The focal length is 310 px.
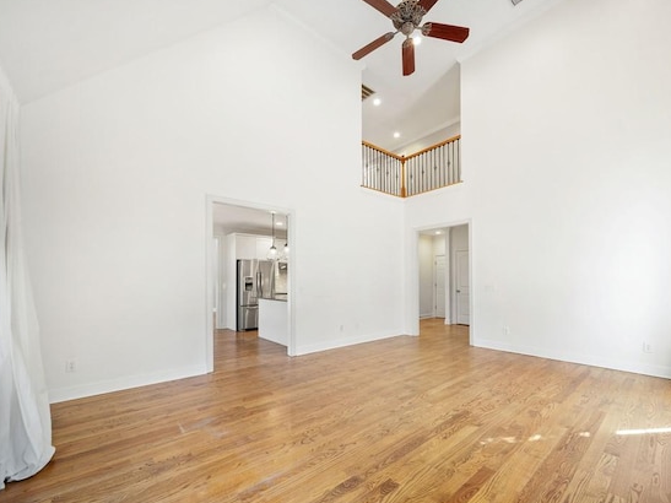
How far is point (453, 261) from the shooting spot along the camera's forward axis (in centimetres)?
851

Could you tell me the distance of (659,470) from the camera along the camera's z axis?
1.88 meters

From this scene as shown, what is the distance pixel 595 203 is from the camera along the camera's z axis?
4.21 metres

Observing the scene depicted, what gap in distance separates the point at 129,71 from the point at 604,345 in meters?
6.97

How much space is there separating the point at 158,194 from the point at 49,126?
3.70ft

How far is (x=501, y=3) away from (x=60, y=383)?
777cm

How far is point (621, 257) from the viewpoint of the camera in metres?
3.98

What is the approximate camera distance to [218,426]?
2.60 metres

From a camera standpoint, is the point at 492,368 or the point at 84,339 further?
the point at 492,368

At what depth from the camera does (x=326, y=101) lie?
566cm

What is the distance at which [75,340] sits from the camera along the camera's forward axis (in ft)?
10.8

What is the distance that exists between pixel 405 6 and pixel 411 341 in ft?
16.6

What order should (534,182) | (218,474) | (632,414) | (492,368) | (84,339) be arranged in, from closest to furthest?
(218,474) < (632,414) < (84,339) < (492,368) < (534,182)

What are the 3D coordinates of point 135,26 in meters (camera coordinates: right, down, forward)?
(-1.87, -2.11, 2.96)

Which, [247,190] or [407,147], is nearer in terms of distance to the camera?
[247,190]

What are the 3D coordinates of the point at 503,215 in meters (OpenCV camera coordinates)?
(2.88, -0.61, 5.17)

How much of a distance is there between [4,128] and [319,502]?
3.03 m

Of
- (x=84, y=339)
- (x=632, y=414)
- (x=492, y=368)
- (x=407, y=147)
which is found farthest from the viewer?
(x=407, y=147)

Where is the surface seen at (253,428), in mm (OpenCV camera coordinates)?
(-673, 1463, 2548)

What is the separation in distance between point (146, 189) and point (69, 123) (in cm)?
93

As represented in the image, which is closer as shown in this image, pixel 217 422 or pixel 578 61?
pixel 217 422

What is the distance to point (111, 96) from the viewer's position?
11.8 feet

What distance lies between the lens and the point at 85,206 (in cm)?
340
